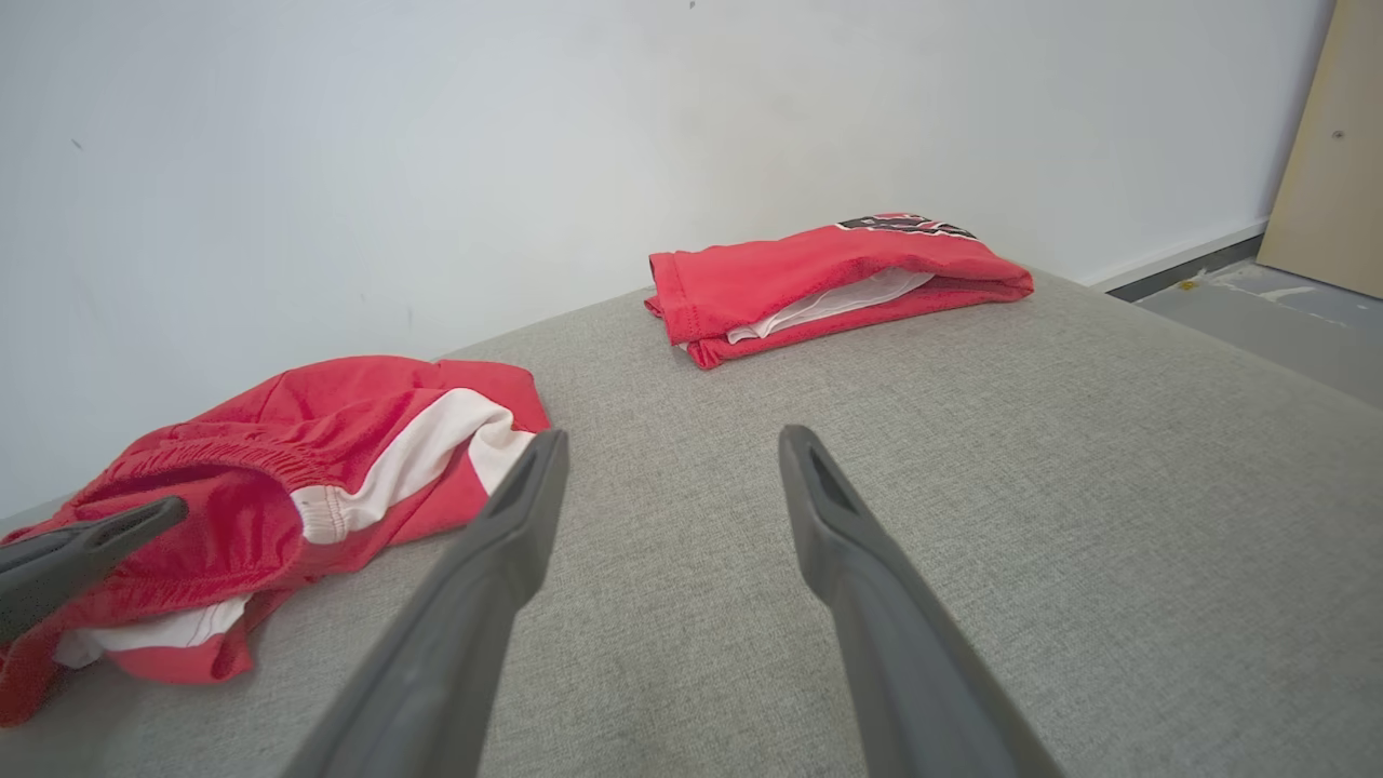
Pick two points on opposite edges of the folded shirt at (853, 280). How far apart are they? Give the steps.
Real size ≈ 20.2 cm
Opposite edges: (656, 315), (997, 256)
Size in pixels = √((997 - 656)² + (315 - 256)²) = 346 px
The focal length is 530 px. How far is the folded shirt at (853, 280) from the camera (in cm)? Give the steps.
Depth = focal length · real size / size in pixels = 530 · 20.2 / 346 = 30.9 cm
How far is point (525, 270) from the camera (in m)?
0.582
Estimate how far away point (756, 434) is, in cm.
24.7
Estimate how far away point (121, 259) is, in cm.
48.0
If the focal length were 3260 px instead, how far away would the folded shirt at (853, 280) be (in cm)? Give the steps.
Depth = focal length · real size / size in pixels = 3260 · 20.2 / 346 = 190.3 cm
